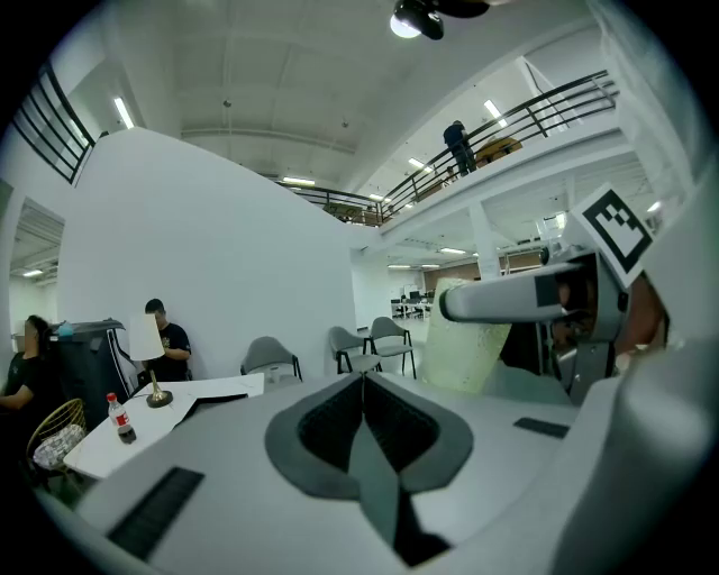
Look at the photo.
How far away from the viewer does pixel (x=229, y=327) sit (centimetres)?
Approximately 135 centimetres.

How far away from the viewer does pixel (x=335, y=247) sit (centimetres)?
Approximately 197 centimetres.

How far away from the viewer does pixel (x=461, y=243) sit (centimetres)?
Approximately 486 centimetres.

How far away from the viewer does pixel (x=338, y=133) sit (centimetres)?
Approximately 387 centimetres.

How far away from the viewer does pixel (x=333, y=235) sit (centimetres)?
Approximately 197 centimetres.

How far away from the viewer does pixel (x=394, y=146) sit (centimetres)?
Approximately 370 centimetres.

